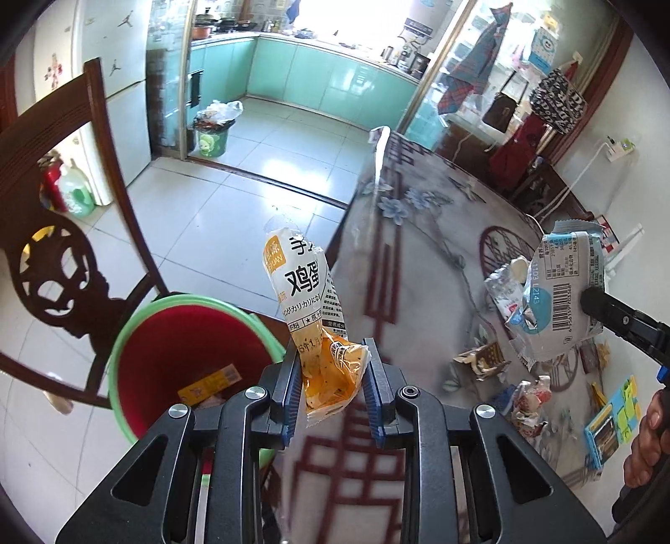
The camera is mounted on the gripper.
Q1. Which one is more distant from the lens: the point at (x=299, y=441) or the point at (x=448, y=414)?
[A] the point at (x=299, y=441)
[B] the point at (x=448, y=414)
A1. A

Q2. The point at (x=251, y=73) vs the point at (x=298, y=163): is the first one farther from the camera?
[A] Yes
[B] No
A2. A

Q3. Is the point at (x=366, y=123) or is the point at (x=511, y=168) the farther one from the camera?
[A] the point at (x=366, y=123)
[B] the point at (x=511, y=168)
A3. A

